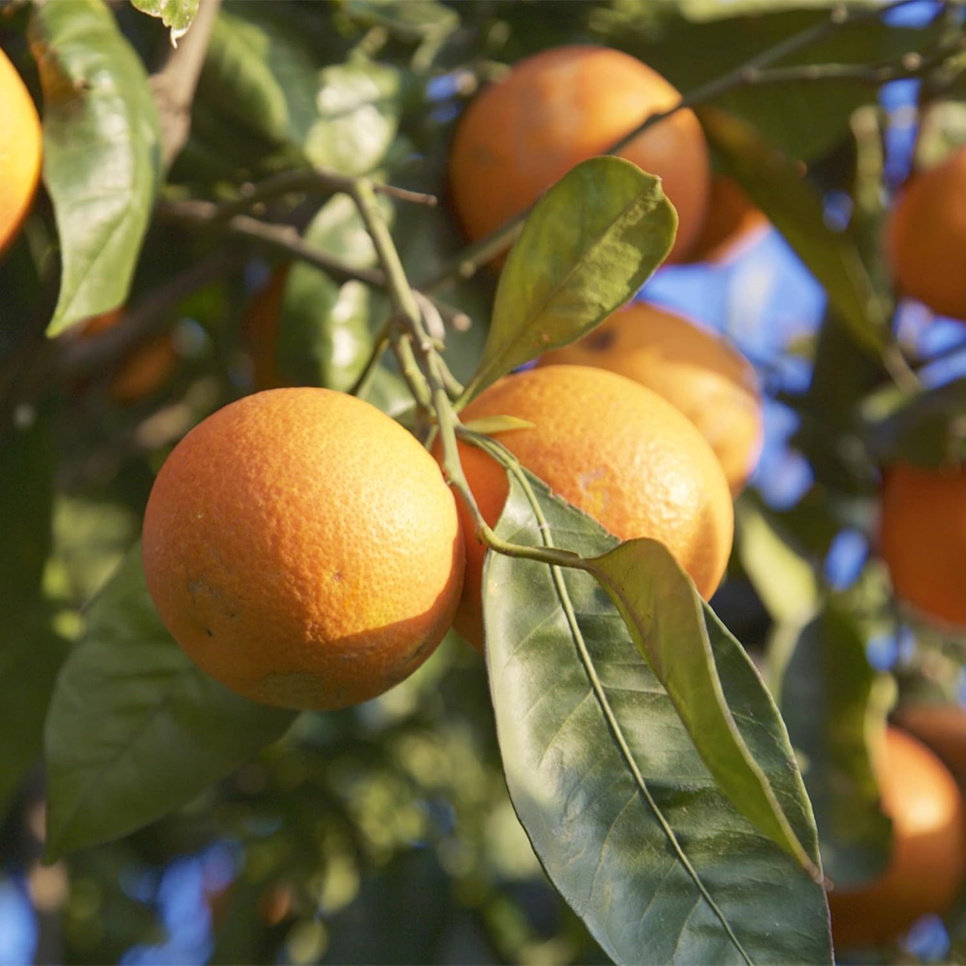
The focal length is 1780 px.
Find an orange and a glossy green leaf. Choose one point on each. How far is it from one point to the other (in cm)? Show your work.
Orange: at (303, 548), depth ≈ 40.7 cm
Glossy green leaf: at (691, 675), depth ≈ 37.5 cm
Difference in the image plane ≈ 8.9 cm
Depth difference = 40.7 - 37.5 = 3.2 cm
Straight-line distance = √(difference in the image plane² + depth difference²) = √(8.9² + 3.2²) = 9.5 cm
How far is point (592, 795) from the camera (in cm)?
41.1
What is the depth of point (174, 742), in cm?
51.2
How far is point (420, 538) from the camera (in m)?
0.41
